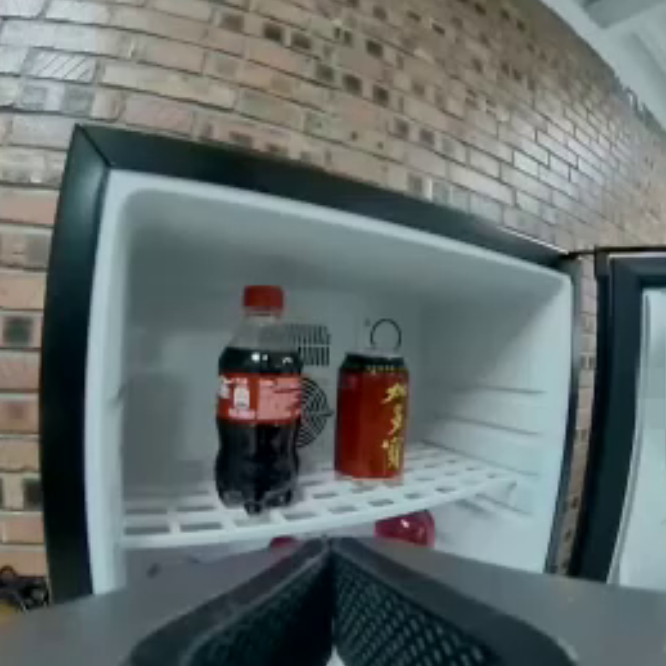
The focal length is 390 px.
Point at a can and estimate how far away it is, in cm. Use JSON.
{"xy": [374, 415], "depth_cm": 32.6}
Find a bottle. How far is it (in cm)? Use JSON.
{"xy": [258, 405], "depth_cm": 25.3}
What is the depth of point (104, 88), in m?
0.51
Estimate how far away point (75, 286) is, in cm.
16.0
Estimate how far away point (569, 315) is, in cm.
32.5
